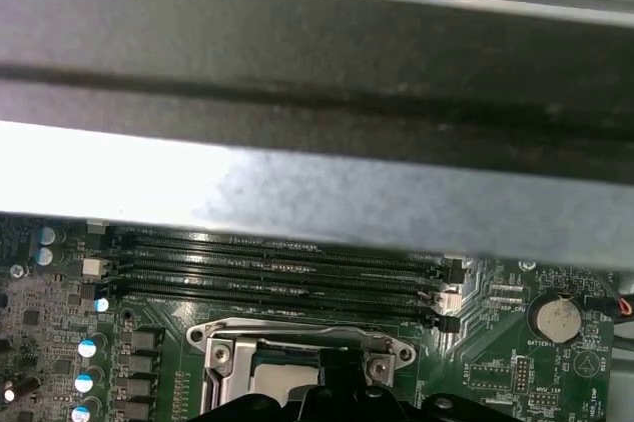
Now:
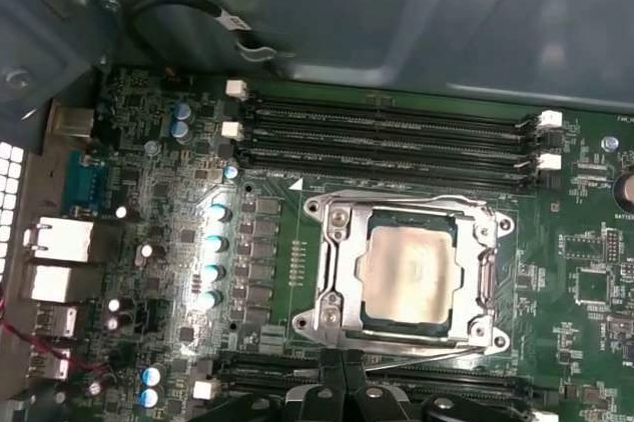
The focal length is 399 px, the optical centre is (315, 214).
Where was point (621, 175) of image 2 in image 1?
[537, 297]
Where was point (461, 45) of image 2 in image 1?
hidden
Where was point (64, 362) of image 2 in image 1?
out of view
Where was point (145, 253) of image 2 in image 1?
[8, 397]
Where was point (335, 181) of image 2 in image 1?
[220, 307]
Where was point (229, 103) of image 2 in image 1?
[90, 237]
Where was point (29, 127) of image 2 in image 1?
out of view
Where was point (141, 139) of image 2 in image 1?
[7, 260]
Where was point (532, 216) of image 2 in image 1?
[436, 344]
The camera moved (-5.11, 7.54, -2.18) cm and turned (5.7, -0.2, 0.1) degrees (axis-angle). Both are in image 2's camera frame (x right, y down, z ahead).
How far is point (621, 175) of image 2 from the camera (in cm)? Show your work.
Match in image 1: (537, 297)
Lens distortion: small
Without the rotation = (537, 297) rotated by (-5.7, 0.2, -0.1) degrees = (545, 339)
Shift in y = 339 − 175 = 164 px
Pixels from centre = 339 − 214 = 125 px
Depth = (focal length × move down − pixels from centre × move ahead) / shift = (399 × 7.54 − 125 × (-2.18)) / 164 = (3008.46 − (-272.5)) / 164 = 3280.96 / 164 = 20.0 cm
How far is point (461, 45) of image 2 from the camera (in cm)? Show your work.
Match in image 1: hidden, so can't triangulate
Estimated depth ≈ 15.9 cm
